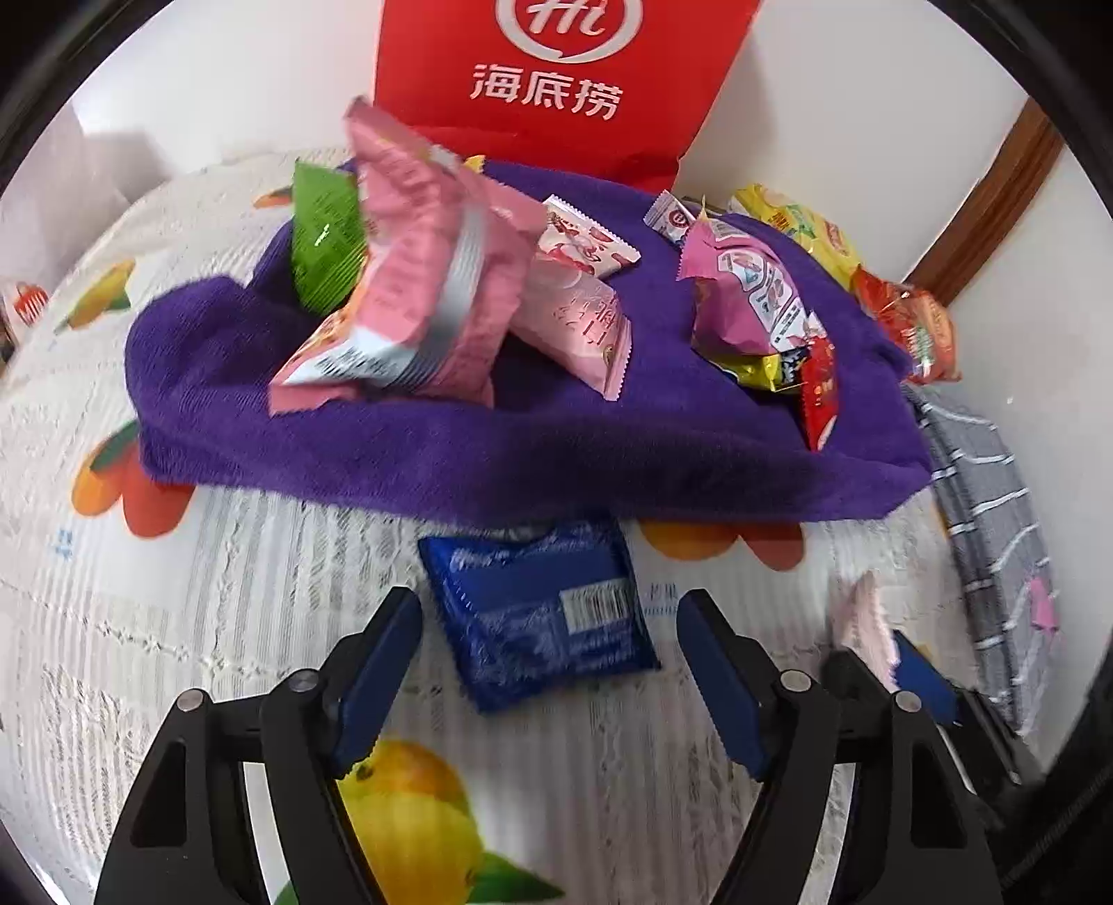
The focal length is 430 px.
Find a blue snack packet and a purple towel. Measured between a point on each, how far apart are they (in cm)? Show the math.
Blue snack packet: pixel (542, 612), depth ≈ 11.3 cm
Purple towel: pixel (487, 446), depth ≈ 11.1 cm
Gap in the image plane ≈ 4.7 cm
Depth gap = 11.3 - 11.1 = 0.2 cm
Straight-line distance = sqrt(gap in the image plane^2 + depth gap^2) = sqrt(4.7^2 + 0.2^2) = 4.7 cm
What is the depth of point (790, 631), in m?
0.143
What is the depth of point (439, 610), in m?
0.111
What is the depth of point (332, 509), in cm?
12.6
